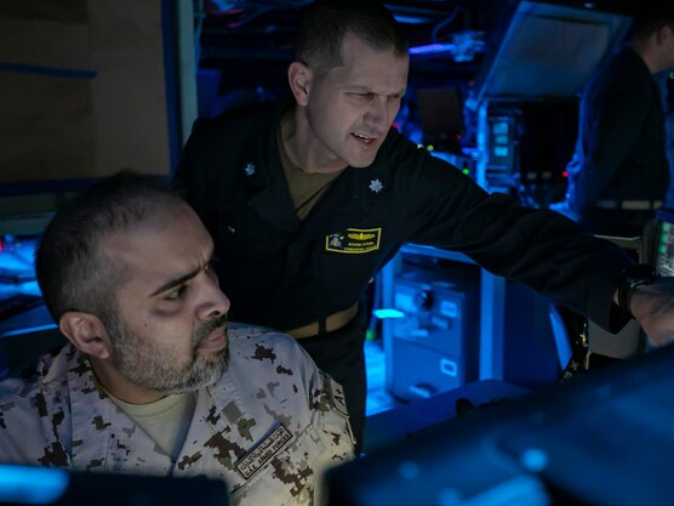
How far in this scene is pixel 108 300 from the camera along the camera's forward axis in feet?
4.14

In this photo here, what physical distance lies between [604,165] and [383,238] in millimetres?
1733

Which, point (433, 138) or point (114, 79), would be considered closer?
point (114, 79)

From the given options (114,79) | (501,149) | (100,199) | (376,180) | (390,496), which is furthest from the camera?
(501,149)

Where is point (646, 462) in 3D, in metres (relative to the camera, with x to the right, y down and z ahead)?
(0.16, 0.11, 0.35)

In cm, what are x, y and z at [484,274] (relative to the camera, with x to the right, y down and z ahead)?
(73, 11, 346)

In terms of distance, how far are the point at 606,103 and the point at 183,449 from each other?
2646mm

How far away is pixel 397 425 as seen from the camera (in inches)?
91.7

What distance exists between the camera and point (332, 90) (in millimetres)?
1660

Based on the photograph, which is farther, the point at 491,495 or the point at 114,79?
the point at 114,79

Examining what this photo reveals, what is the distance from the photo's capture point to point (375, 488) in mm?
307

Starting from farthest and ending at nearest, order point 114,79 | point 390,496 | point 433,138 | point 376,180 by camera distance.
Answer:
point 433,138
point 114,79
point 376,180
point 390,496

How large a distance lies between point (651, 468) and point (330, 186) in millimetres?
1554

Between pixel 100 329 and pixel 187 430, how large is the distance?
247 millimetres

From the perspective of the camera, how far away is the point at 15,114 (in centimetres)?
229

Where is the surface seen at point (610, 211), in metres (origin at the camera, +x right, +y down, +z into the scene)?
(1.29, -0.19, 3.27)

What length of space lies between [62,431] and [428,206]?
1.03 meters

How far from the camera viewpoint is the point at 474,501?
0.32m

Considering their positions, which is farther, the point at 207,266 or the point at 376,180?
the point at 376,180

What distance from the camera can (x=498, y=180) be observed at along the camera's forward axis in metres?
4.35

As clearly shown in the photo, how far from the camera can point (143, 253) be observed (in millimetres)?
1255

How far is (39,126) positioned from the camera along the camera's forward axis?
2341mm

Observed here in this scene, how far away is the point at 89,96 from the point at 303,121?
39.8 inches
